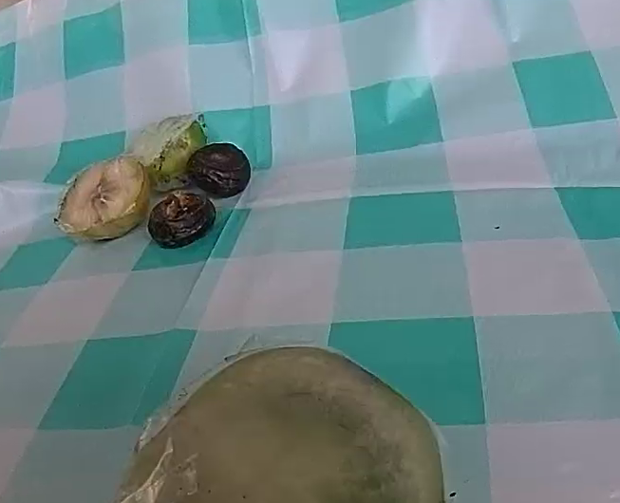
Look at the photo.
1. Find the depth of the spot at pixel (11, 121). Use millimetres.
446
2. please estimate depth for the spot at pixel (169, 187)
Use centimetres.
35.7
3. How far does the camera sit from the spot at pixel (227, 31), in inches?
16.4
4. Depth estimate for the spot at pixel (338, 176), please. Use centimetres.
35.6
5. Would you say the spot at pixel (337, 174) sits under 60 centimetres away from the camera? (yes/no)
yes
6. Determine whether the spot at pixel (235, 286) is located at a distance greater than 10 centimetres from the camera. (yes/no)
yes
